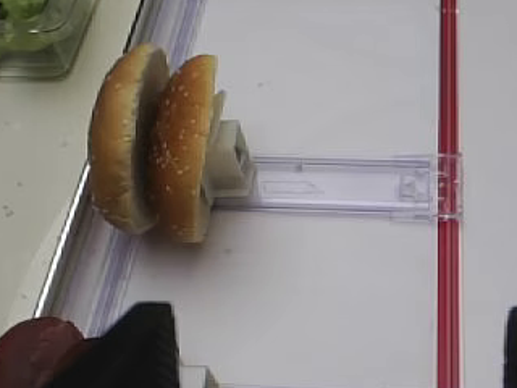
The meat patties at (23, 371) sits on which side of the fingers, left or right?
Confirmed: left.

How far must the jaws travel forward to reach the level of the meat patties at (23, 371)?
Estimated 147 millimetres.

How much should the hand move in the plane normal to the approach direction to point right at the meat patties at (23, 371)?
It's 121 millimetres left and 124 millimetres down in the gripper's frame.

